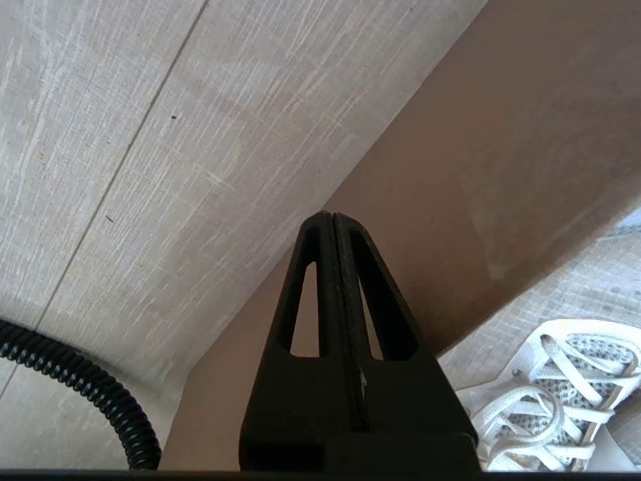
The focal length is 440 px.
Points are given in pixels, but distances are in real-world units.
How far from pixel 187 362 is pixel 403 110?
240 mm

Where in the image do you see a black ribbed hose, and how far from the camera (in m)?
(67,374), 0.303 m

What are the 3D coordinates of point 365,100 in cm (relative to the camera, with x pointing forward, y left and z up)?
(21.4, -2.1, 6.8)

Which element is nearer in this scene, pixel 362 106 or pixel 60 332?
pixel 362 106

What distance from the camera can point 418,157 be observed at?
0.170 meters

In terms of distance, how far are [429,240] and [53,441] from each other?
1.424ft

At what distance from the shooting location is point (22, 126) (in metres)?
0.224

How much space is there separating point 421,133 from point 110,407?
0.947 ft

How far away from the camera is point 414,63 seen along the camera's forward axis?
20.4 cm

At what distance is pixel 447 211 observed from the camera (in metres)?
0.135

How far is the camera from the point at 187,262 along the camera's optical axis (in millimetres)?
273

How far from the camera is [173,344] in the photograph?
31.5 cm

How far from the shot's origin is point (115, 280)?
28.3cm

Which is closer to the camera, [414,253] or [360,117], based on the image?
[414,253]

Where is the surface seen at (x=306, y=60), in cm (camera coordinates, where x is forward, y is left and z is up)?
(20.4, 0.7, 8.4)

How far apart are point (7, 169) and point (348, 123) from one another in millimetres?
197

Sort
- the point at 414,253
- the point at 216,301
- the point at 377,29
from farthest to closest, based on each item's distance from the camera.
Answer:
the point at 216,301 → the point at 377,29 → the point at 414,253

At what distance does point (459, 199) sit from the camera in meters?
0.132
